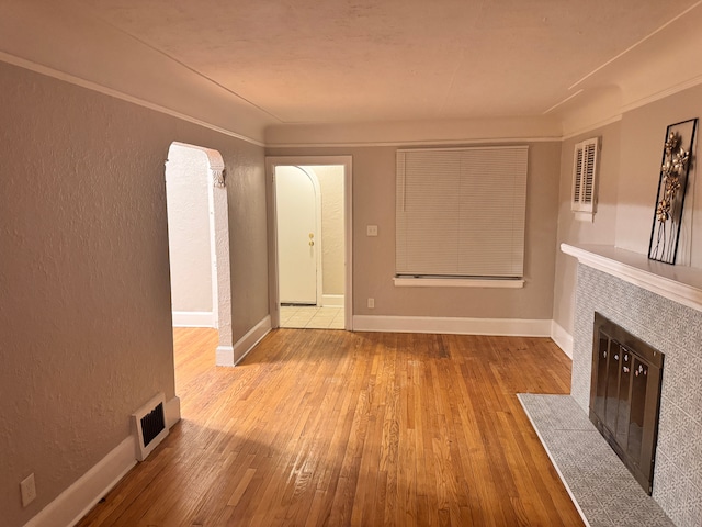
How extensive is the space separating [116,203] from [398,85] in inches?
79.0

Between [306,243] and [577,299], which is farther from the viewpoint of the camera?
[306,243]

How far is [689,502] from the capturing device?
208 centimetres

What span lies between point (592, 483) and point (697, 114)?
200 centimetres

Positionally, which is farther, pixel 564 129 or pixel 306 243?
pixel 306 243

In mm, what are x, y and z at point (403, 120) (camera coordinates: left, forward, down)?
(-541, 4898, -1486)

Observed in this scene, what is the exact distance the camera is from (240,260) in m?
4.61

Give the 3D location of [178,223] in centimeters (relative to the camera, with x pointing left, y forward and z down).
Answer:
(208, 567, -48)

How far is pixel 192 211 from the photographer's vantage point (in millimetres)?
5629

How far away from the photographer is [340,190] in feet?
22.0

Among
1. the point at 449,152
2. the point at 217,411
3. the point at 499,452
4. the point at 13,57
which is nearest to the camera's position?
the point at 13,57

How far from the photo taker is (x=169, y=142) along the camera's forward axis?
10.3 feet

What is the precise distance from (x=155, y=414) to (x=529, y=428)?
97.2 inches

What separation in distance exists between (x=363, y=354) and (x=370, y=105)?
236cm

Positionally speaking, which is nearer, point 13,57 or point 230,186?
point 13,57

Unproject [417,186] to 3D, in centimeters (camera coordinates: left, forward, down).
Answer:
(-73, 517, -85)

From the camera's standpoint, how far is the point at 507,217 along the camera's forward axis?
200 inches

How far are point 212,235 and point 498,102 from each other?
3.36 m

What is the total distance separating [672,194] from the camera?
2561 mm

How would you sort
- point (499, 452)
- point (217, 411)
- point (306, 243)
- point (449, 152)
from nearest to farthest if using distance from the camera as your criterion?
point (499, 452) → point (217, 411) → point (449, 152) → point (306, 243)

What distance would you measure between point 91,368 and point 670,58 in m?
3.51

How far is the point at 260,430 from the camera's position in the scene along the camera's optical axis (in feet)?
10.5

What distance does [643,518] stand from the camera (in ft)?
7.38
